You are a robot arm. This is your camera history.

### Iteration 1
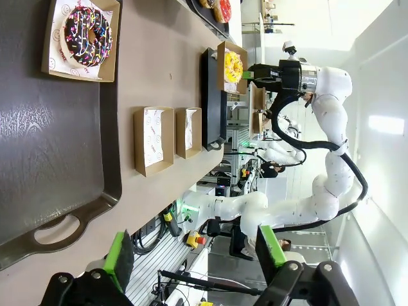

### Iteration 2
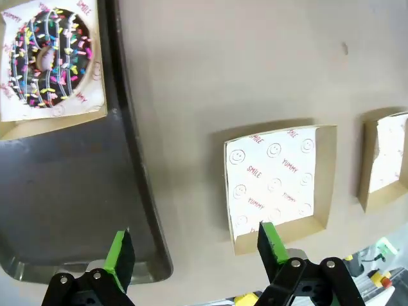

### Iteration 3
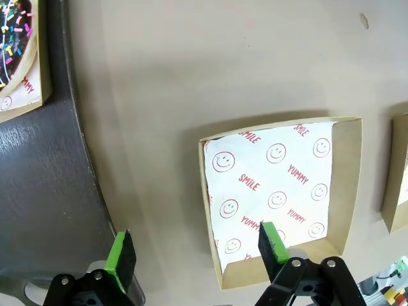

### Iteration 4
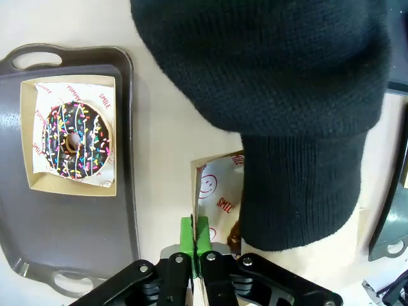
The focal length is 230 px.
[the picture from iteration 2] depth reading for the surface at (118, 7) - 19.1 cm

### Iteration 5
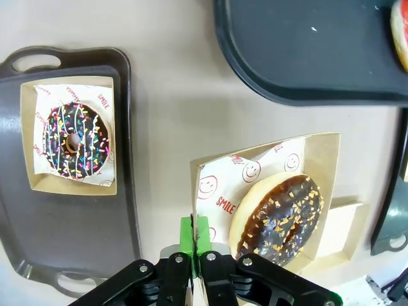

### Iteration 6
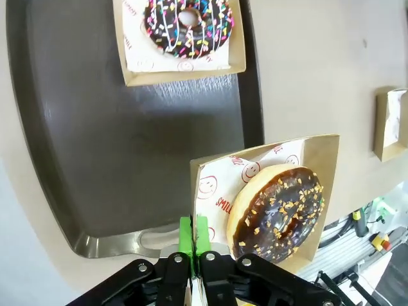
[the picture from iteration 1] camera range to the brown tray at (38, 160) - 25.5 cm
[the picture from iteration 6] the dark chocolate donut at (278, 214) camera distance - 15.6 cm
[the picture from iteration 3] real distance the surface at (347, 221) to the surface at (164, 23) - 24.5 cm
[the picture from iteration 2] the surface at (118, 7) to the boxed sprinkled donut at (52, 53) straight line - 8.3 cm
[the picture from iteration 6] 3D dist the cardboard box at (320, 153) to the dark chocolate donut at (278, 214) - 7.2 cm
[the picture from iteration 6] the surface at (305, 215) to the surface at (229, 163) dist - 7.8 cm
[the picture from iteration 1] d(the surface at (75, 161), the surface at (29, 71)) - 15.4 cm
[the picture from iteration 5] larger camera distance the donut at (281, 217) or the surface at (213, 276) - The donut at (281, 217)
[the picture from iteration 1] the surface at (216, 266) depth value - 415.1 cm
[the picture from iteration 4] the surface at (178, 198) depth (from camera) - 33.0 cm
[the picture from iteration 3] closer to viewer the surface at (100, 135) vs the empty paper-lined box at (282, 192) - The surface at (100, 135)
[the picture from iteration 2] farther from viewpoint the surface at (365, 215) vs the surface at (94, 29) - The surface at (365, 215)
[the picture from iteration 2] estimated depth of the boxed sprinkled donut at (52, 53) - 15.4 cm
